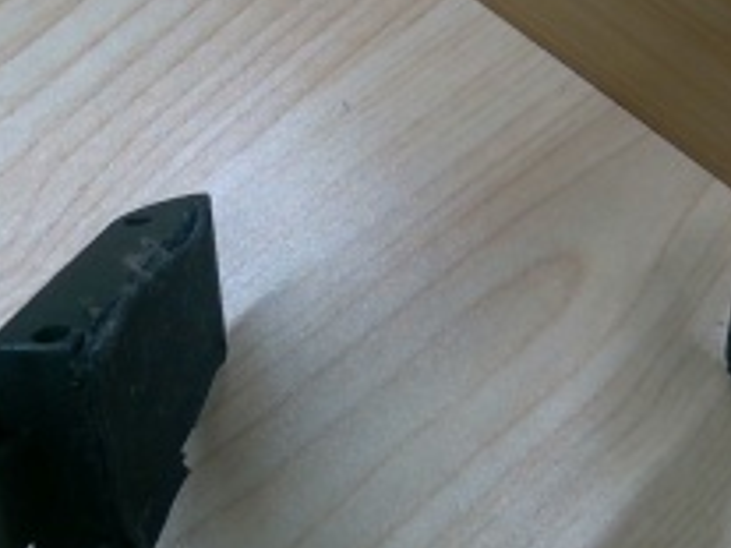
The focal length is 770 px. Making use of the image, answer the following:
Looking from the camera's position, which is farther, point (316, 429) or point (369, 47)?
point (369, 47)

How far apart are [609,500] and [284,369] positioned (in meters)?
0.045

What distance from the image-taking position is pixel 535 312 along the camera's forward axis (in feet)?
0.347

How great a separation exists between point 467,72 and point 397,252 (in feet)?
0.113

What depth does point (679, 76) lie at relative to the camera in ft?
0.347

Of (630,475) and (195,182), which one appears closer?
(630,475)

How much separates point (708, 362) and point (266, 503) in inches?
2.43

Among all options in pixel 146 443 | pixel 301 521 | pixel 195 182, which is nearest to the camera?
pixel 146 443

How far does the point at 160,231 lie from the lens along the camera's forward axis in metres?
0.084

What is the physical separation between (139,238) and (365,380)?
1.41 inches

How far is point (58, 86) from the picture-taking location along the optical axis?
0.410ft

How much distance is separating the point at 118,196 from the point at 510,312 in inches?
2.36

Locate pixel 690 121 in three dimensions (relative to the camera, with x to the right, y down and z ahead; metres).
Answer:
(0.048, -0.023, 0.110)

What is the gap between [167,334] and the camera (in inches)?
3.10

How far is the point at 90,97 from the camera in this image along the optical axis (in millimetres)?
124

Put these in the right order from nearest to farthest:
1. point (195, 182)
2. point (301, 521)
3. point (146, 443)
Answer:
1. point (146, 443)
2. point (301, 521)
3. point (195, 182)

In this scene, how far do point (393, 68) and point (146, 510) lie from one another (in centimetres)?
8.0

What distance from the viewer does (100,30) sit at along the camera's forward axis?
0.425ft

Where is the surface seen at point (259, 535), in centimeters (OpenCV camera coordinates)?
(-1.3, 3.2, 9.5)

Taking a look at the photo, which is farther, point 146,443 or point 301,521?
point 301,521

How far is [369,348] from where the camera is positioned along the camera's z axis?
105 millimetres

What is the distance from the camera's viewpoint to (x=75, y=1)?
0.434 feet

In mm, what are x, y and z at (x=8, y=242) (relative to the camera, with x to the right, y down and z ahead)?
(-51, -5, 114)
